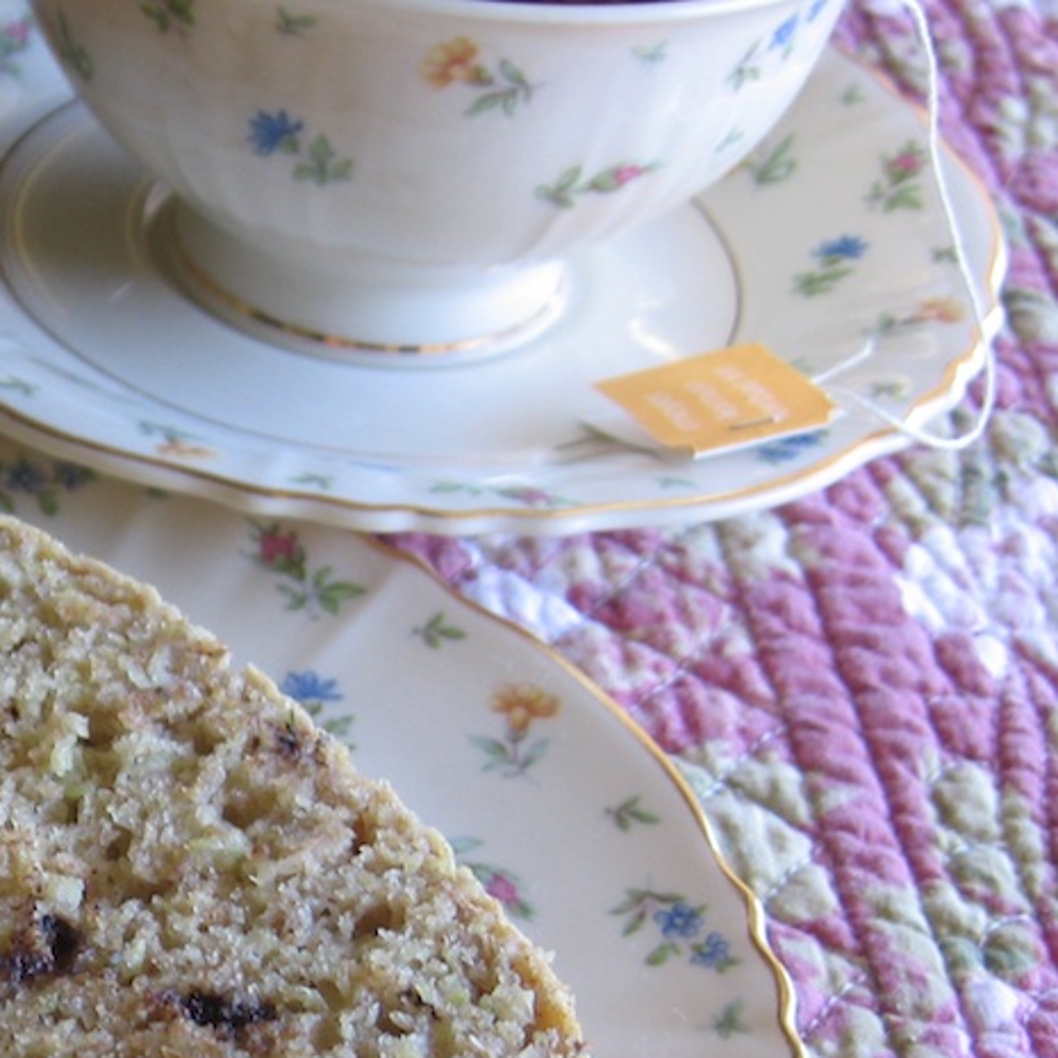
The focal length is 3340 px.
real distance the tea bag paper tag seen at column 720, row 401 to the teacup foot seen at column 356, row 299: 4 cm
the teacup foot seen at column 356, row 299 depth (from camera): 39 cm
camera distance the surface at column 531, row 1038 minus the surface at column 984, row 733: -6 cm
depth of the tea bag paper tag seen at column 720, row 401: 38 cm
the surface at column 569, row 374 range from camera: 39 cm
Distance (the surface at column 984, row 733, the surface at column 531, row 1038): 9 cm
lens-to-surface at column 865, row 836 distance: 35 cm
